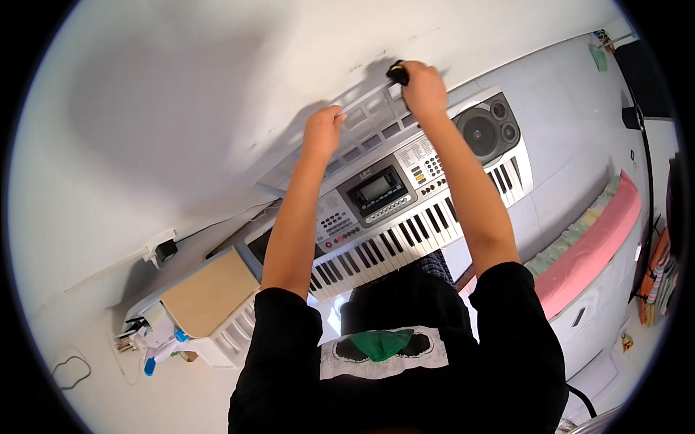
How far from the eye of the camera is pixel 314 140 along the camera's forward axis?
348 mm

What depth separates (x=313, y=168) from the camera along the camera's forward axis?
34.6cm

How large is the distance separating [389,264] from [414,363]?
1.650 ft

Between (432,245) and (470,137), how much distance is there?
1.152ft

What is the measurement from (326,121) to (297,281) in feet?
0.859

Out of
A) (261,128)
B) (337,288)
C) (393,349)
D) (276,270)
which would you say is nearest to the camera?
(393,349)

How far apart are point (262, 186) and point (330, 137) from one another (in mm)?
217

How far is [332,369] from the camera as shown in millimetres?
216

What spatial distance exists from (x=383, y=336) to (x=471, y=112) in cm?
56.8

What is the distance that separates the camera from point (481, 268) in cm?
25.9

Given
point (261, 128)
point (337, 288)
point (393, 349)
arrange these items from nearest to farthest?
point (393, 349) → point (261, 128) → point (337, 288)

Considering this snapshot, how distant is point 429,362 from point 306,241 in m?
0.246

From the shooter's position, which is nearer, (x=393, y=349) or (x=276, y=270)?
(x=393, y=349)

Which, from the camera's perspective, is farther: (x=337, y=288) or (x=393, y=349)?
(x=337, y=288)

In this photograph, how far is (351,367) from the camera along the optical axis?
8.38 inches

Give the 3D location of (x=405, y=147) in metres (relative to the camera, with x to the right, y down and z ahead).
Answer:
(0.153, -0.161, 0.544)

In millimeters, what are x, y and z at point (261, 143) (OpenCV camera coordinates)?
(-183, -141, 436)

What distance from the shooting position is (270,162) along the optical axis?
1.770 feet

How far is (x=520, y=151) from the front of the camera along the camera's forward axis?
0.499 m

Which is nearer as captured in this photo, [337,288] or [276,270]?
[276,270]

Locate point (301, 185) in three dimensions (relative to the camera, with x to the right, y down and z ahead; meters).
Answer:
(-0.070, -0.036, 0.339)

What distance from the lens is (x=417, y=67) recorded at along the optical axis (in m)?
0.298

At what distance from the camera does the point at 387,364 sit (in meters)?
0.219
